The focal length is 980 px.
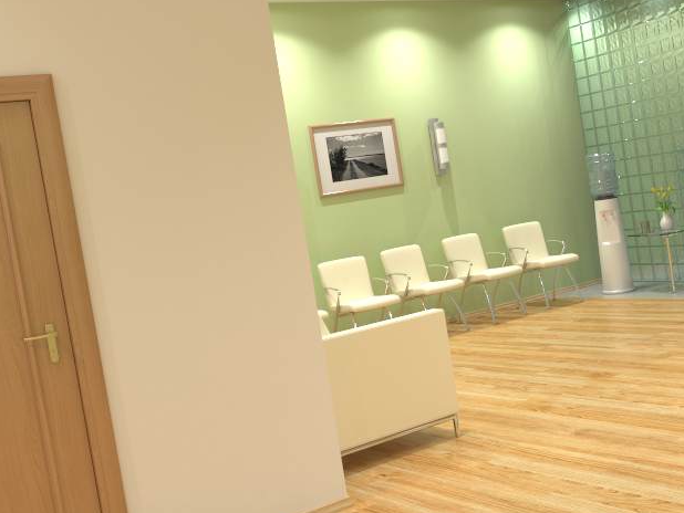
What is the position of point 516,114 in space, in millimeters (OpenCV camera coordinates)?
(1932, -1577, 10745)

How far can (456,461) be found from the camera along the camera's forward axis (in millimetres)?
5116

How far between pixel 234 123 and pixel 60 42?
81 cm

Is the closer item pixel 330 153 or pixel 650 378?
pixel 650 378

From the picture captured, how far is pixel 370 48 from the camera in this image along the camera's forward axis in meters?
9.76

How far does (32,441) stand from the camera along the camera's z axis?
3.96m

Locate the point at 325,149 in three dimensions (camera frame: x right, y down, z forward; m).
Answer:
(-0.15, -1.03, 9.46)

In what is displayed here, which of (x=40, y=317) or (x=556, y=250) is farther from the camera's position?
(x=556, y=250)

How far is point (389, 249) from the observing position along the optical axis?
9.81 m

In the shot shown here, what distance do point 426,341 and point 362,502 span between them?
1106mm

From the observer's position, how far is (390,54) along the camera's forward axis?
9.89m

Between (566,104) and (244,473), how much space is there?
7861 mm

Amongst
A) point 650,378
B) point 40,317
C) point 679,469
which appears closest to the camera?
point 40,317

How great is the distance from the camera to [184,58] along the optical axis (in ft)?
14.2

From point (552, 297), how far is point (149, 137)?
287 inches

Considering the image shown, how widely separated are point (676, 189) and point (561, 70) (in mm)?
2032

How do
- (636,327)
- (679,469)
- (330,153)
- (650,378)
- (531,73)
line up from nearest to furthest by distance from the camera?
(679,469)
(650,378)
(636,327)
(330,153)
(531,73)

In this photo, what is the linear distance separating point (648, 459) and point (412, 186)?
569 centimetres

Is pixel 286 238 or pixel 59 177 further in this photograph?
pixel 286 238

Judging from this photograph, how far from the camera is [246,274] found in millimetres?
4452

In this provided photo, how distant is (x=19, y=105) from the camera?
3.98 meters

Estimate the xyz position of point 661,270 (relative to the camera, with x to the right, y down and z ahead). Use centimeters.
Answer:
(351, 15, 1056)

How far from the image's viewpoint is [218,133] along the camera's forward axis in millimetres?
4406
